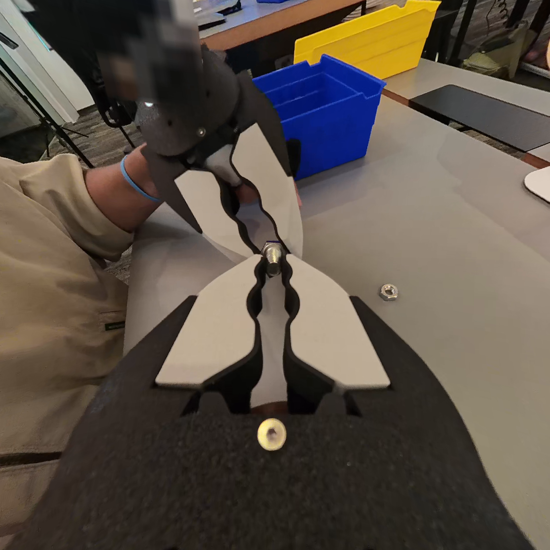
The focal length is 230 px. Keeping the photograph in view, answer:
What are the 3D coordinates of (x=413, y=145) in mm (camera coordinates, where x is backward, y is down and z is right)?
(-391, -220, 234)

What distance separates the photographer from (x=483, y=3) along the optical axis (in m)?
2.73

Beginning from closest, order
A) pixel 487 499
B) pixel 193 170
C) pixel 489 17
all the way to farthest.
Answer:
pixel 487 499
pixel 193 170
pixel 489 17

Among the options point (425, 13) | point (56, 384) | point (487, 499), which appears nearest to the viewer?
point (487, 499)

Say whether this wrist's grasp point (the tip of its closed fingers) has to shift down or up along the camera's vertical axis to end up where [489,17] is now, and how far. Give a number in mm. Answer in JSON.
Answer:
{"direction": "up", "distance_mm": 2639}

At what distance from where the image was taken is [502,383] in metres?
0.19

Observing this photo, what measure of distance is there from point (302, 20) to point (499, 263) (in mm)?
696

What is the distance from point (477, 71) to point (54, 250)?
312.1 cm

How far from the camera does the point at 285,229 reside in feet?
0.49

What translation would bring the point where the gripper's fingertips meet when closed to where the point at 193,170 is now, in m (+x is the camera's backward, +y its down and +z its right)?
(-0.012, -0.061, -0.055)

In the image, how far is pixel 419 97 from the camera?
1.559 ft

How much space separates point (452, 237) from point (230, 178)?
10.40 inches

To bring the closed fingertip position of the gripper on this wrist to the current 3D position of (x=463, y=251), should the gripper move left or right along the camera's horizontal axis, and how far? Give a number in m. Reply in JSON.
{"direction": "right", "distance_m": 0.213}

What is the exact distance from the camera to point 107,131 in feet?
10.35

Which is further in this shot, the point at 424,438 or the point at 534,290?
the point at 534,290

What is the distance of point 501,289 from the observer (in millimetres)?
229

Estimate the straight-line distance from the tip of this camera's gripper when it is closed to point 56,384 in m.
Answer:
0.28

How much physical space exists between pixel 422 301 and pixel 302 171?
0.27 metres

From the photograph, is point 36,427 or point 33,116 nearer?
point 36,427

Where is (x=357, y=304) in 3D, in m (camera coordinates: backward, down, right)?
(-0.090, 0.012, 0.033)

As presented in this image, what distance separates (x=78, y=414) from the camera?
24.9cm

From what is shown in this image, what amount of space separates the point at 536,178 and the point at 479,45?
2.78 m

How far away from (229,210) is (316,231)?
188 millimetres

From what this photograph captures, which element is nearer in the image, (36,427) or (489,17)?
(36,427)

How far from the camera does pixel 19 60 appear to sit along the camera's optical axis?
3.04 meters

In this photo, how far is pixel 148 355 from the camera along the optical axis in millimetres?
70

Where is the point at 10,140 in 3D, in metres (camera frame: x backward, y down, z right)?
(-3.206, -1.869, -3.672)
